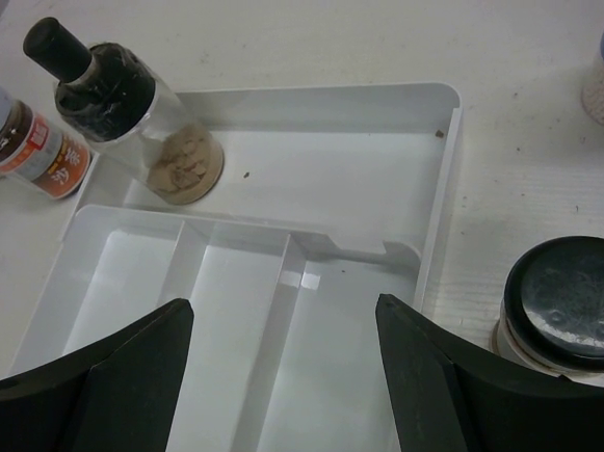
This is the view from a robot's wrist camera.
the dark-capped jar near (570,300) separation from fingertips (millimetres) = 90
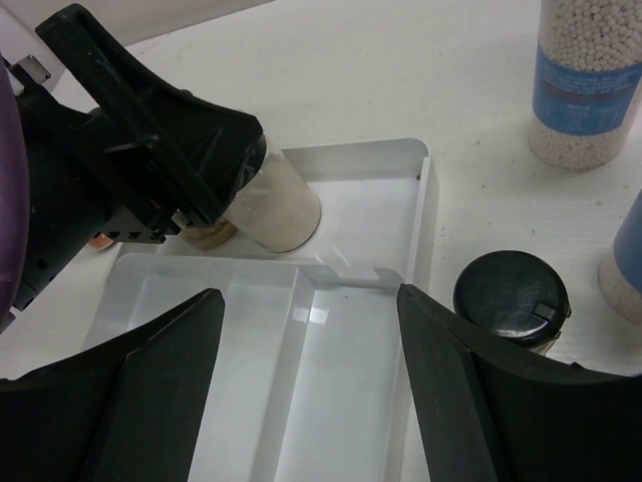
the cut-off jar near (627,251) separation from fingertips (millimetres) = 156
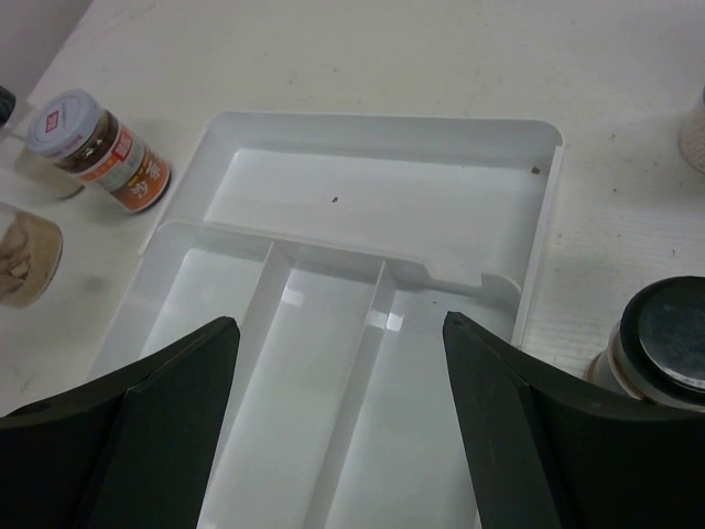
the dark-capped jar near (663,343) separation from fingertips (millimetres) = 102
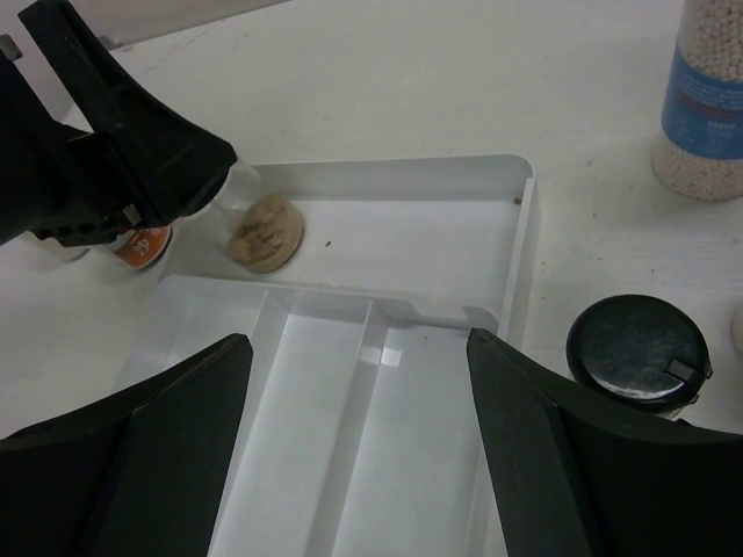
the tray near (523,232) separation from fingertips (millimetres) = 139
